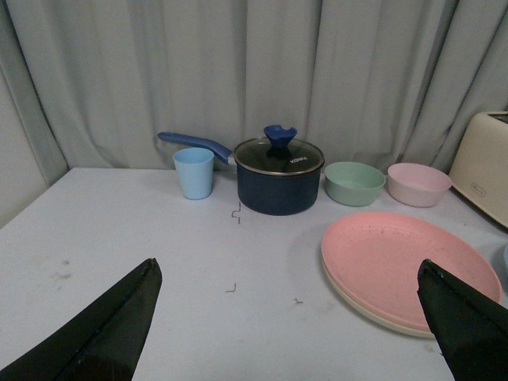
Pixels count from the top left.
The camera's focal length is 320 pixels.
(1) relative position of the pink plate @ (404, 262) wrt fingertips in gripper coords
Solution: 215mm to the right, then 250mm down, then 277mm forward.
